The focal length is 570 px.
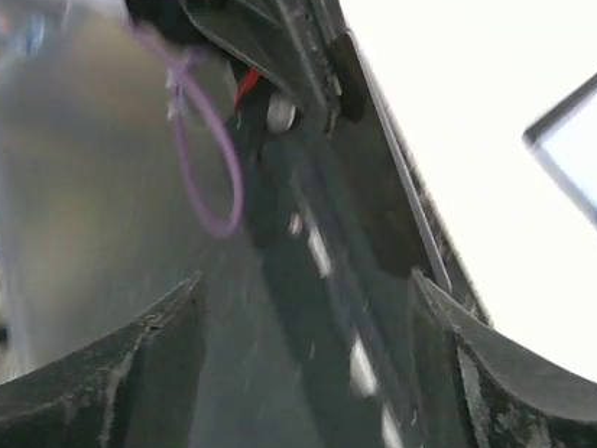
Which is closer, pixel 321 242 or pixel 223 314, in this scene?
pixel 321 242

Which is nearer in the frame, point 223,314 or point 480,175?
point 480,175

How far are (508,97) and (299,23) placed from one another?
25.5 cm

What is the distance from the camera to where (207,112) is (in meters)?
0.554

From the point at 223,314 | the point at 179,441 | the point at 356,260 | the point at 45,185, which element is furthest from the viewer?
the point at 45,185

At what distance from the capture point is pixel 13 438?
0.059 meters

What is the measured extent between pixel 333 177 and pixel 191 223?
16.1cm

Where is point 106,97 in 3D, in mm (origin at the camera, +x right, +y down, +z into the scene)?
(-219, -145, 659)

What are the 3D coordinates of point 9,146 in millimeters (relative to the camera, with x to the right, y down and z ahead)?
(-385, -103, 773)

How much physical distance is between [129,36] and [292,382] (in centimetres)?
43.4

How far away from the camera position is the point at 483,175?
0.388 meters

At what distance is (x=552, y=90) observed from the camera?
366 mm

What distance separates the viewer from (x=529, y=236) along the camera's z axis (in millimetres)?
364

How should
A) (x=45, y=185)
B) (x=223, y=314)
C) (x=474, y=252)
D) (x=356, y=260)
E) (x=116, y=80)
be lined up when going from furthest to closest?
(x=45, y=185)
(x=116, y=80)
(x=223, y=314)
(x=356, y=260)
(x=474, y=252)

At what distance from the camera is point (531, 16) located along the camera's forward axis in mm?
382

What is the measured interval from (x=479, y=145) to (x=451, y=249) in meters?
0.076

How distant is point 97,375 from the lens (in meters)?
0.087

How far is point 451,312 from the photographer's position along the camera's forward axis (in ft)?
0.368

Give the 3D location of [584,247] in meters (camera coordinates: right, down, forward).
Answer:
(0.178, 0.015, 0.343)

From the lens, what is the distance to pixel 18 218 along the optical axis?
0.734m

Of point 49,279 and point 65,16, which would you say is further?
point 65,16

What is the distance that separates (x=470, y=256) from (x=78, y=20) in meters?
0.585

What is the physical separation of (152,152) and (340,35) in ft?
1.469
